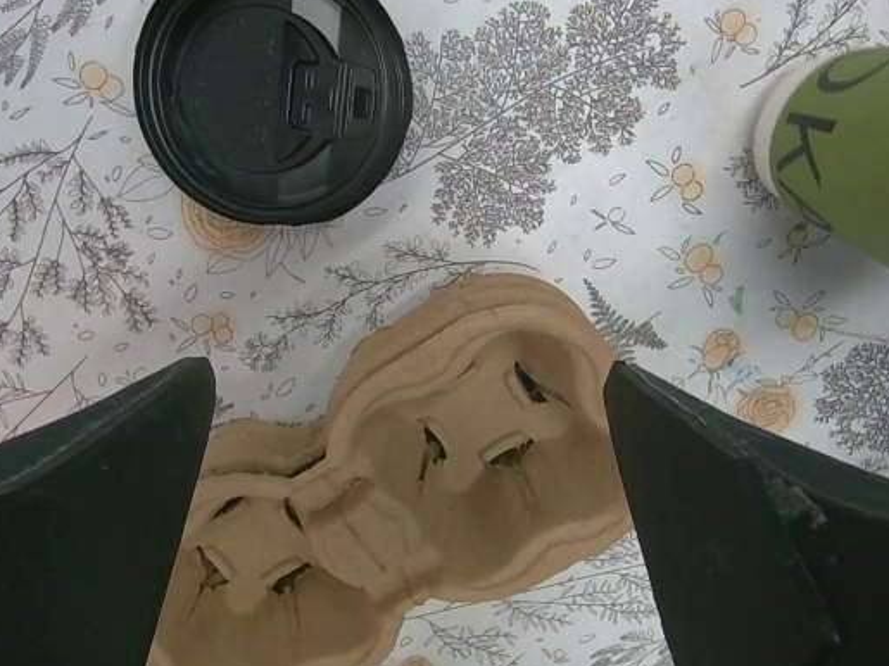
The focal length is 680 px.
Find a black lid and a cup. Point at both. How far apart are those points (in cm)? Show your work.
Black lid: at (275, 75), depth ≈ 24.3 cm
Cup: at (869, 135), depth ≈ 20.3 cm
Difference in the image plane ≈ 19.0 cm
Depth difference = 24.3 − 20.3 = 4.0 cm
Straight-line distance = √(difference in the image plane² + depth difference²) = √(19.0² + 4.0²) = 19.4 cm
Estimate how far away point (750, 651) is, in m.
0.087
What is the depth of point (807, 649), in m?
0.075
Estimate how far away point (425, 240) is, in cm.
28.4
